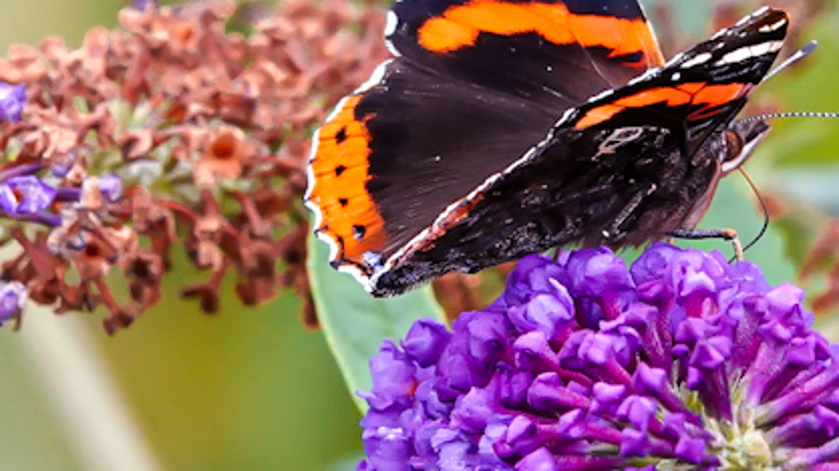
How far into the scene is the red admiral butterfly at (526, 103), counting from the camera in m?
0.184 m
